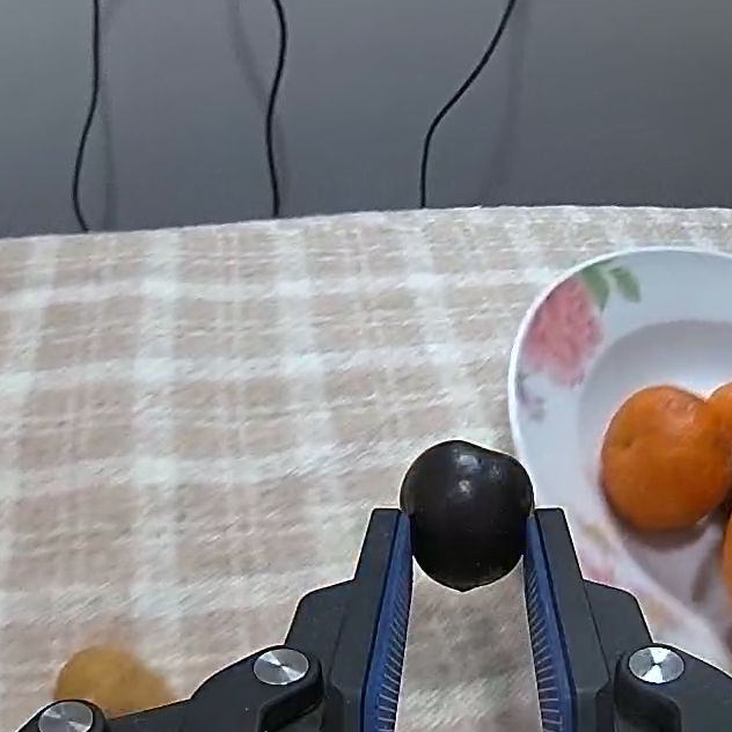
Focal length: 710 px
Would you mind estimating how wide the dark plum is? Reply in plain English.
I'd estimate 2.2 cm.
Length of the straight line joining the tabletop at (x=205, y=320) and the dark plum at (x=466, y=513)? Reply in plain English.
Around 14.8 cm, point to point.
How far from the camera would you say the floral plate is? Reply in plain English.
Around 22.2 cm.
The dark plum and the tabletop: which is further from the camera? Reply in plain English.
The tabletop.
